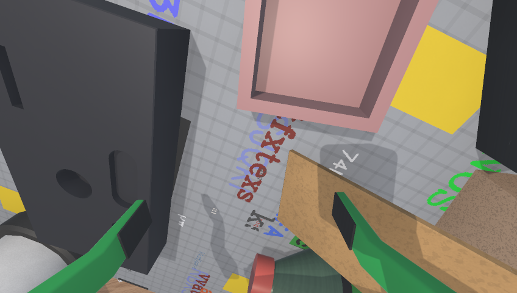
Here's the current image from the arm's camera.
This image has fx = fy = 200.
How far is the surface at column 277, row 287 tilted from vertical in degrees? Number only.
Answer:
35
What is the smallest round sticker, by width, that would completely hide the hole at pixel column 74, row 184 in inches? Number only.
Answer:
1
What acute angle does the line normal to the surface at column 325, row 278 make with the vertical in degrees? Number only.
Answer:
81
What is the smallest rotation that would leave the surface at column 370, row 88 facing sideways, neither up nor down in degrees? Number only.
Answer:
0
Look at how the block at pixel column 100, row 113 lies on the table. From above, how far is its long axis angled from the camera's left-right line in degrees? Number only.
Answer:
73
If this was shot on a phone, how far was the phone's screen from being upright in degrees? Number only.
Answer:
60
